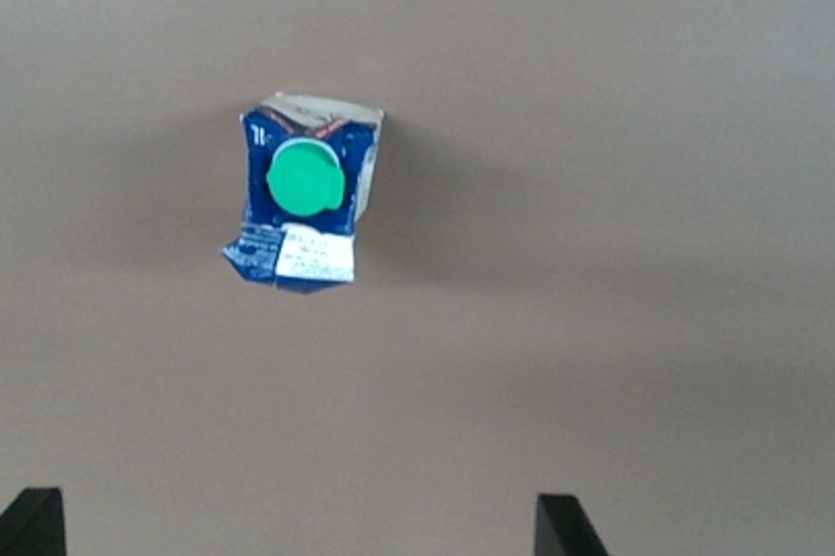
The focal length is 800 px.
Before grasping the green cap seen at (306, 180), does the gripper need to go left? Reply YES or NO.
YES.
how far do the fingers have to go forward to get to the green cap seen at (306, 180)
20.4 cm ahead.
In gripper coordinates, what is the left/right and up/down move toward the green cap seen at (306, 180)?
Shift 1.1 cm left and 5.5 cm up.
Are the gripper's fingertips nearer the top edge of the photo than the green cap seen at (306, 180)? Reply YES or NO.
NO.
